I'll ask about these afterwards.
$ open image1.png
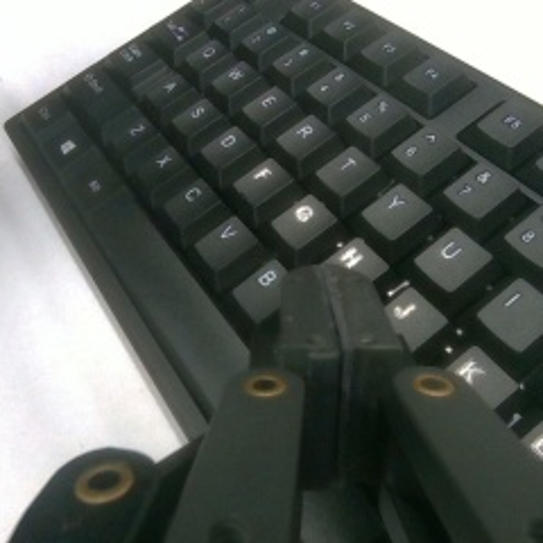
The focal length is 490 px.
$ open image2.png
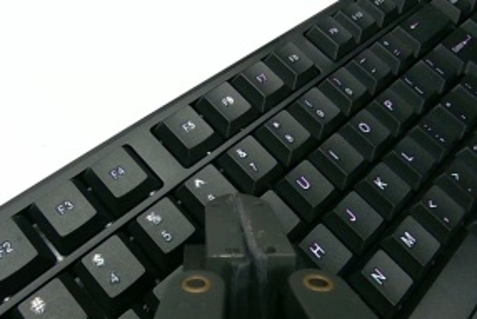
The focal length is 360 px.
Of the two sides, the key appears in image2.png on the left.
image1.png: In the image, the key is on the right.
